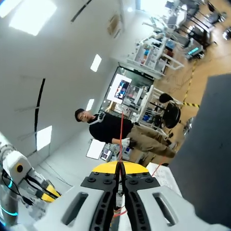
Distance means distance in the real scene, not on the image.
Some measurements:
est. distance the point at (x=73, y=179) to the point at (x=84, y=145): 1.93 meters
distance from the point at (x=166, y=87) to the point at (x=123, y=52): 2.58 meters
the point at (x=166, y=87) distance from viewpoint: 3.04 meters
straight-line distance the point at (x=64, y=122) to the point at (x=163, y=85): 3.76 meters
